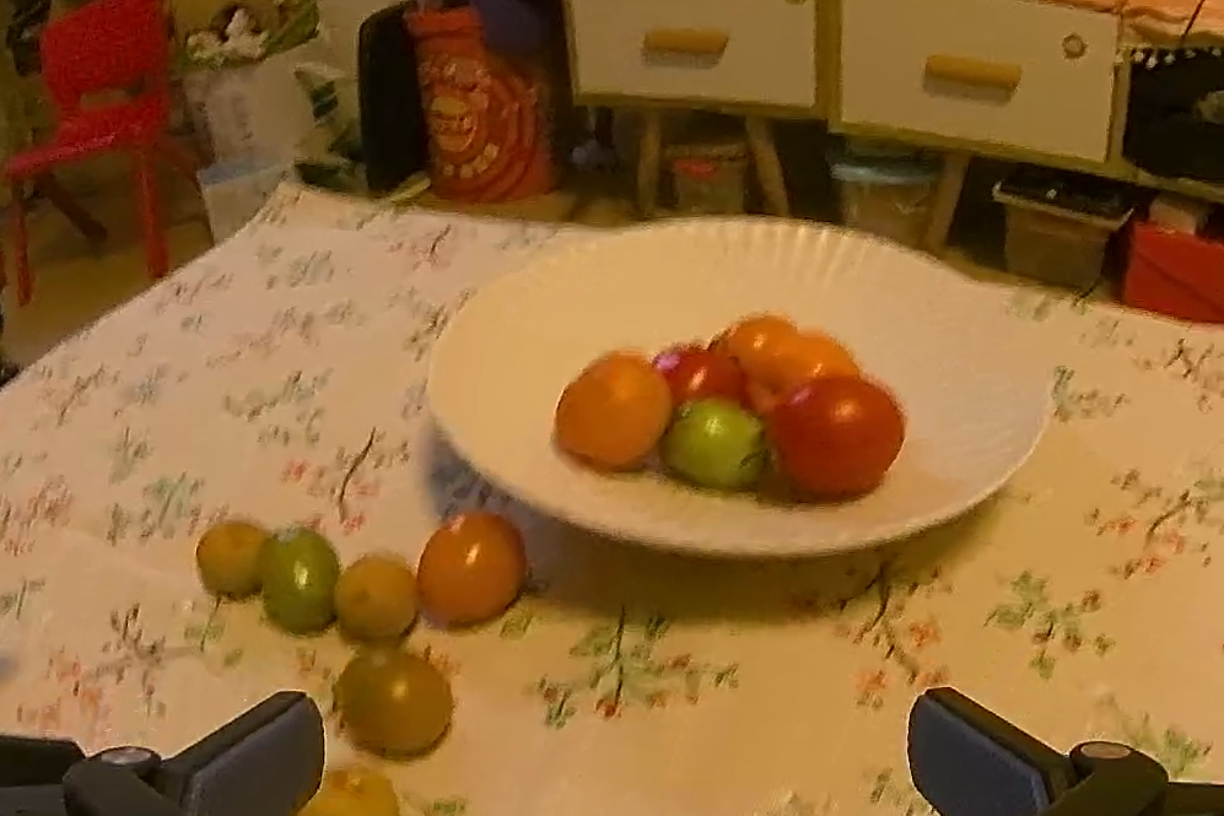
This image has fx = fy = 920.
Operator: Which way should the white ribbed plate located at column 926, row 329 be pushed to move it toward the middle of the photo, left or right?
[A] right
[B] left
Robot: B
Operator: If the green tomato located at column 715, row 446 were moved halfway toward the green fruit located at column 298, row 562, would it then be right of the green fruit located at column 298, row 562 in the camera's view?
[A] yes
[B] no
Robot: A
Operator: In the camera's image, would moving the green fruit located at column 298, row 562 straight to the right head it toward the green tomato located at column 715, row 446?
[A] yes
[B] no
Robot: A
